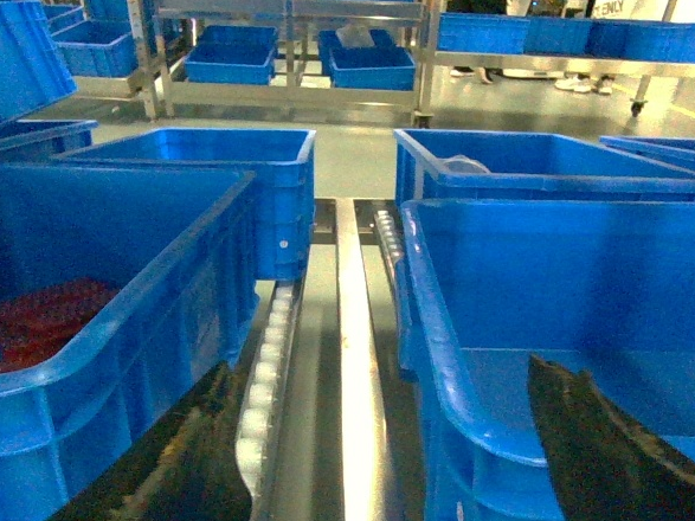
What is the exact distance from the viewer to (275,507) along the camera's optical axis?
0.376m

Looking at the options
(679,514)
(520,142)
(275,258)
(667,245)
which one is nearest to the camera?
(679,514)

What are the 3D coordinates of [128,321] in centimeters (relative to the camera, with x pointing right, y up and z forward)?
(-10.7, -3.0, 23.3)

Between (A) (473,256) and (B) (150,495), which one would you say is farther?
(A) (473,256)

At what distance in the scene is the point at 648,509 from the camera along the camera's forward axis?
0.216 feet

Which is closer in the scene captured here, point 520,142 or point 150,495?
point 150,495

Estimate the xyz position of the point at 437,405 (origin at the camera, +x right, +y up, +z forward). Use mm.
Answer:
(38, -61, 198)

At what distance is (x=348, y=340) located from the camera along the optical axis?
1.680 feet

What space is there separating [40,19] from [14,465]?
0.943m

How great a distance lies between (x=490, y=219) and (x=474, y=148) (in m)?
0.587

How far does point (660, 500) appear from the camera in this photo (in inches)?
2.57

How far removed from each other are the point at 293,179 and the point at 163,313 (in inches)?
13.55

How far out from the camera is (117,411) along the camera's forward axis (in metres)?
0.221

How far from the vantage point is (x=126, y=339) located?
0.761 feet

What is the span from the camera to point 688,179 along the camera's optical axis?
62.3 centimetres

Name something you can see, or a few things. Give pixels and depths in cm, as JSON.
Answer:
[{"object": "roller track", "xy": [266, 371], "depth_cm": 47.1}]

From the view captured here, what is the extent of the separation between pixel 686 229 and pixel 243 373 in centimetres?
45.8

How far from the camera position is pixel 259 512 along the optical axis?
33.4 centimetres
